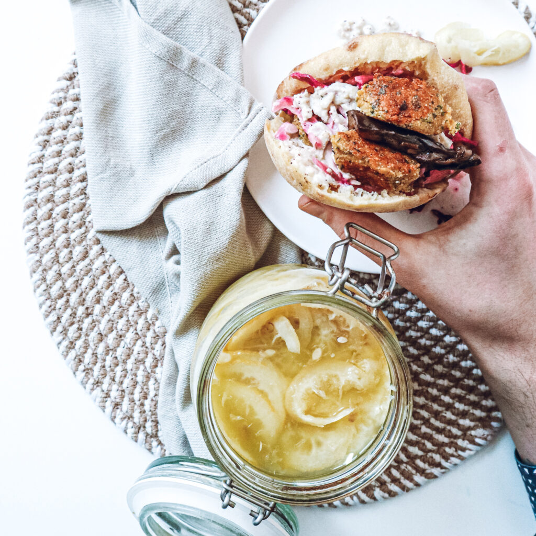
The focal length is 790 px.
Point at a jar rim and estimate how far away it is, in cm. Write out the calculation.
Location: (340, 475)
Edges: (203, 436), (411, 389)
Size in pixels = √((411 - 203)² + (436 - 389)²) = 213 px
Real size ≈ 11.1 cm
Depth = focal length × real size / size in pixels = 790 × 11.1 / 213 = 41.2 cm
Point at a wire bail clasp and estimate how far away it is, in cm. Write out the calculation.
Location: (344, 272)
Edges: (344, 226), (377, 315)
Size in pixels = √((377 - 344)² + (315 - 226)²) = 95 px
Real size ≈ 4.7 cm
Depth = focal length × real size / size in pixels = 790 × 4.7 / 95 = 39.1 cm
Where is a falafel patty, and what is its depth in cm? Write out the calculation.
Location: (406, 104)
Edges: (360, 89), (454, 122)
Size in pixels = √((454 - 360)² + (122 - 89)²) = 100 px
Real size ≈ 5.1 cm
Depth = focal length × real size / size in pixels = 790 × 5.1 / 100 = 40.3 cm
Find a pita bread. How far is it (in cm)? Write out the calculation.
Location: (365, 64)
Edges: (299, 191), (431, 43)
Size in pixels = √((431 - 299)² + (191 - 43)²) = 198 px
Real size ≈ 10.4 cm
Depth = focal length × real size / size in pixels = 790 × 10.4 / 198 = 41.5 cm
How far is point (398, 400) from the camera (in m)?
0.404
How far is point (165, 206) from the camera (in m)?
0.481
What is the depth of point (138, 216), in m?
0.481
